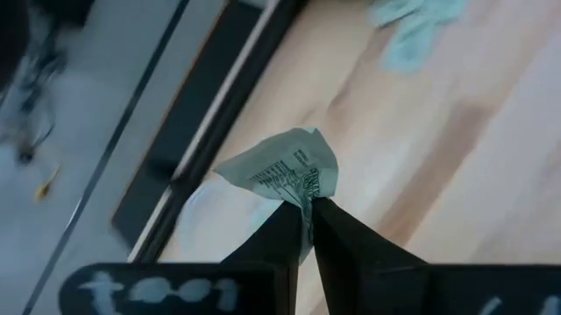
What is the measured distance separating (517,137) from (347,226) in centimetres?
22.9

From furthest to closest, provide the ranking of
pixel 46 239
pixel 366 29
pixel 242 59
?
pixel 46 239
pixel 242 59
pixel 366 29

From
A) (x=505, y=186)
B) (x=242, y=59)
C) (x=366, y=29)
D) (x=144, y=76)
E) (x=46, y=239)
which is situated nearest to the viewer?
(x=505, y=186)

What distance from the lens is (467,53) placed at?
0.248 m

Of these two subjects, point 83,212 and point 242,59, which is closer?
point 242,59

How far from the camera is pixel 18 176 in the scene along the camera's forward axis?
210.6 cm

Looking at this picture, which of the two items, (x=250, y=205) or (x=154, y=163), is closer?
(x=250, y=205)

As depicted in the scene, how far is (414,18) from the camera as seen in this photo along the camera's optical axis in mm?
268

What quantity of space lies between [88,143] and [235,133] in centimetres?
188.0

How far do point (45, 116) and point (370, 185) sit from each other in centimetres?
260.0

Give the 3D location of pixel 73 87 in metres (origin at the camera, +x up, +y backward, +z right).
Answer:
(0.512, -1.966, -1.466)

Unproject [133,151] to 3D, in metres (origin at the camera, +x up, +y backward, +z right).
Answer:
(0.047, -1.608, -0.848)

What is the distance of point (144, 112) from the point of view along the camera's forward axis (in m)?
1.619

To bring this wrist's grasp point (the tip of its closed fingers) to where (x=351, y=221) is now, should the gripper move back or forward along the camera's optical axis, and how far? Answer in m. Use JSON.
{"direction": "back", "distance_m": 0.028}

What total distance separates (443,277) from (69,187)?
2.279 meters

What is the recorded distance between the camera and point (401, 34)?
0.272m

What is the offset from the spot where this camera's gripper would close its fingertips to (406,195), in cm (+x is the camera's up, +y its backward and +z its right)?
(-1.3, -14.5, 10.1)

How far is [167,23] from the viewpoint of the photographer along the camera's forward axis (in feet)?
5.367

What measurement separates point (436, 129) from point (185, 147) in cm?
28.4

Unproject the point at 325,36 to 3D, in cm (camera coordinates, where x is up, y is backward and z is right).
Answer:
(13.5, -30.8, 4.7)

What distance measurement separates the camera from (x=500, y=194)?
225 mm

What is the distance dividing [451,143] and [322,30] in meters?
0.178

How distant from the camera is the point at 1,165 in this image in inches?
88.05

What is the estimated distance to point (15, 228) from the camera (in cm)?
202.6

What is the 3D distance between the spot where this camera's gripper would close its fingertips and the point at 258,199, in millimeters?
213

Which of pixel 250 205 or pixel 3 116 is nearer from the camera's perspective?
pixel 250 205

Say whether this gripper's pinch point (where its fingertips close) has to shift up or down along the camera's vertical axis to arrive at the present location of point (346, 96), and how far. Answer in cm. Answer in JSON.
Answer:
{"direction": "up", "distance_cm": 8.4}
